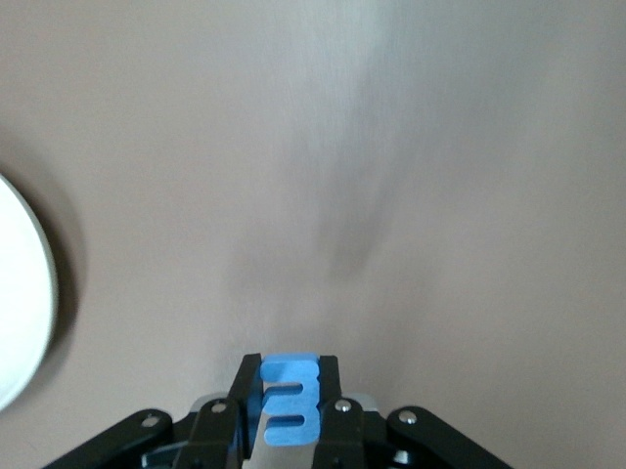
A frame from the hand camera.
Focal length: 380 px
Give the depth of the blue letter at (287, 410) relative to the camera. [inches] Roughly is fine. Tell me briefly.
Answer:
The range from the camera to the blue letter at (287, 410) is 6 inches.
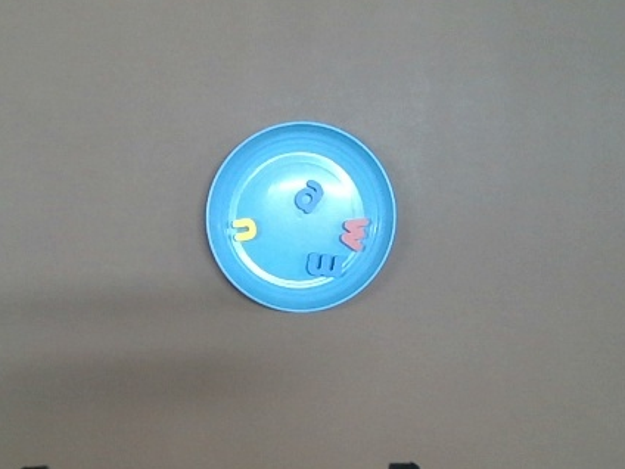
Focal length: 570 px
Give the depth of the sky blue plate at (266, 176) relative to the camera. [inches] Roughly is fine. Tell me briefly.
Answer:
The range from the camera to the sky blue plate at (266, 176) is 24 inches.
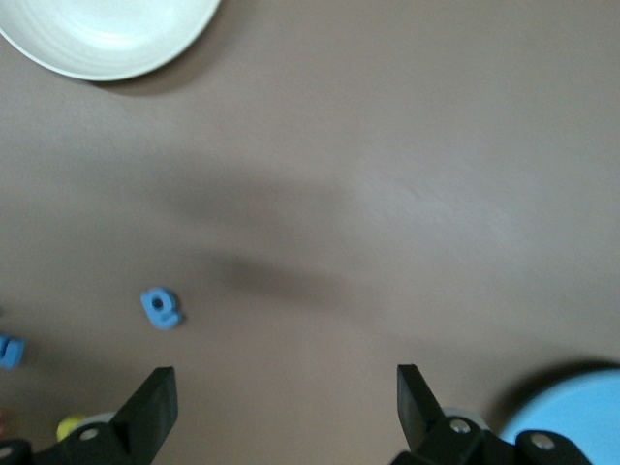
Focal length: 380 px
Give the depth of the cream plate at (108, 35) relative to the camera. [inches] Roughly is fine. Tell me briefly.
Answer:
The range from the camera to the cream plate at (108, 35) is 11 inches.
